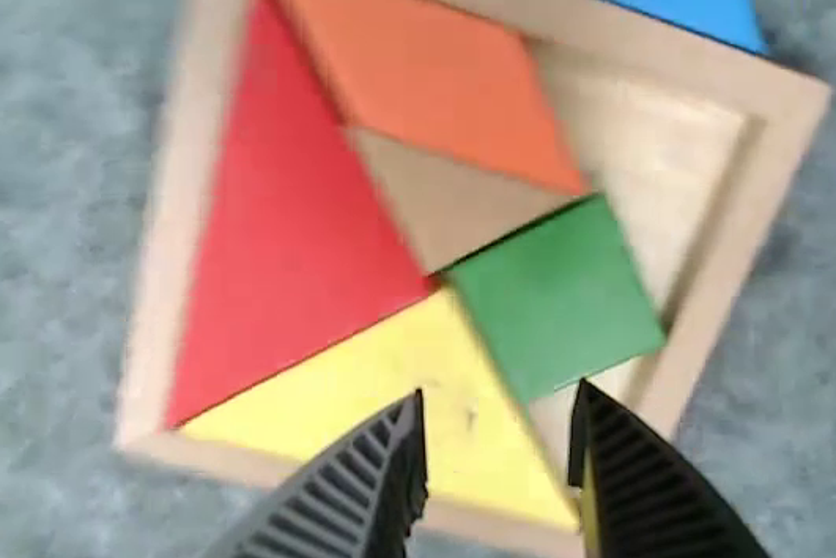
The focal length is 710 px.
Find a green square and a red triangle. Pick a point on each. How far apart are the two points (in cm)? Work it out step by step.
Green square: at (559, 298), depth: about 14.4 cm
Red triangle: at (276, 245), depth: about 14.1 cm
Difference in the image plane: about 5.7 cm
Depth difference = 14.4 - 14.1 = 0.3 cm
Straight-line distance = sqrt(difference in the image plane^2 + depth difference^2) = sqrt(5.7^2 + 0.3^2) = 5.7 cm
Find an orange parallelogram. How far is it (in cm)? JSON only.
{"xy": [427, 76], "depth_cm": 12.6}
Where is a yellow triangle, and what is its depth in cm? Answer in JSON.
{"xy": [451, 390], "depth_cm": 15.2}
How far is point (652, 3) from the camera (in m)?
0.12
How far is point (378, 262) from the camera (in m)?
0.14
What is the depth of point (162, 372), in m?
0.15
